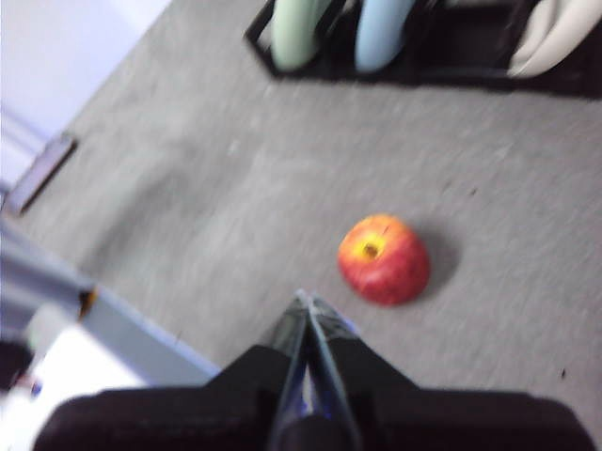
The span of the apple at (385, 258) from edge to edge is 0.075 m.
